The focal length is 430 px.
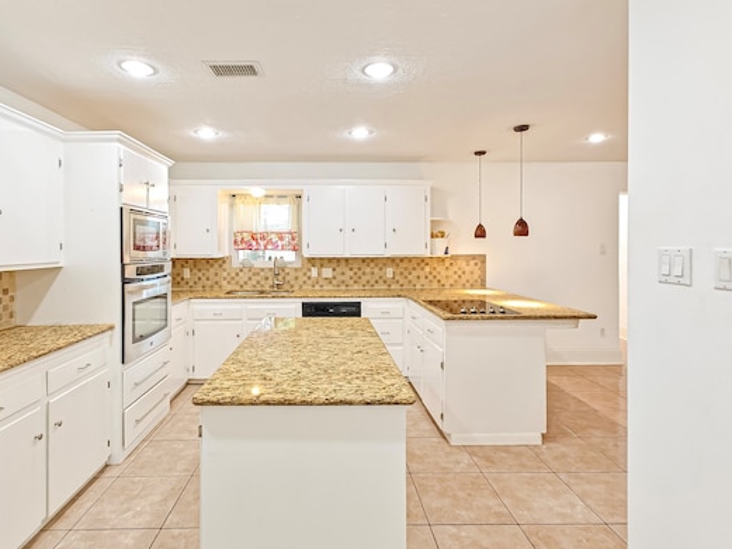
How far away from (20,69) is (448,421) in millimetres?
3394

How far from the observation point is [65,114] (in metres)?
2.99

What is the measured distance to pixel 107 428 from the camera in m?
2.58

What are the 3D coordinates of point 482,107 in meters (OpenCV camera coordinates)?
(0.83, -1.20, 3.05)

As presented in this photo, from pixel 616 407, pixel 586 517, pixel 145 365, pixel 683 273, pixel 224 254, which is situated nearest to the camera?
pixel 683 273

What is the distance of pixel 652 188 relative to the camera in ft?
4.91

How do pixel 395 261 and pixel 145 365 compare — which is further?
pixel 395 261

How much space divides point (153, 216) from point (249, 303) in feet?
4.75

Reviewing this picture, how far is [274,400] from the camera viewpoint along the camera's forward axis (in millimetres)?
1365

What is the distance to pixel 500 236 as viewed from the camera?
5061 millimetres

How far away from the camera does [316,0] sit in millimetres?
1682

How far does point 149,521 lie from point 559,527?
6.68ft

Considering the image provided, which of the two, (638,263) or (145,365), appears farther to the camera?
(145,365)

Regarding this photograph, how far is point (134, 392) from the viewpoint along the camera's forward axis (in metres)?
2.81

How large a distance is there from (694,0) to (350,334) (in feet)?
6.05

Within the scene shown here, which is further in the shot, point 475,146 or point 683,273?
point 475,146

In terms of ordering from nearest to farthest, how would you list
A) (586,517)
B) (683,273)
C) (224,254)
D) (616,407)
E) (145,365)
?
(683,273) → (586,517) → (145,365) → (616,407) → (224,254)

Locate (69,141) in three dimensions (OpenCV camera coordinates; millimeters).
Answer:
(-1855, -835, 2547)

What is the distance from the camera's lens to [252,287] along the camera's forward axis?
4881 mm

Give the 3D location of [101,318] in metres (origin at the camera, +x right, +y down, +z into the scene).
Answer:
(-1.67, 0.27, 2.62)

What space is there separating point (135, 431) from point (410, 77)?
2.90 meters

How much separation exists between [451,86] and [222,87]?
1417mm

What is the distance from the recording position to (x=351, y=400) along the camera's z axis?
1366mm
